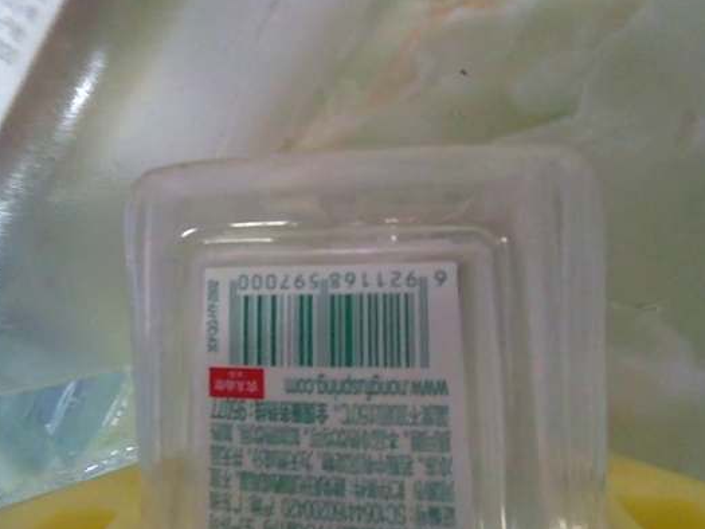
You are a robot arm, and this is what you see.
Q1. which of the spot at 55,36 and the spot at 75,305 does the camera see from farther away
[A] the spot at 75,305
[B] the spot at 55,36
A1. A

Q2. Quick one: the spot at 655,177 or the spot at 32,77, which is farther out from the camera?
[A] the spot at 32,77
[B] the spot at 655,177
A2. B

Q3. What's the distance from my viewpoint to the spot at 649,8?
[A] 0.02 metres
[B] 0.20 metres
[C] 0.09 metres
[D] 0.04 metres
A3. C

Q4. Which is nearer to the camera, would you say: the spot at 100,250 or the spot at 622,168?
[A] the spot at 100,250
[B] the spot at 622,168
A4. B

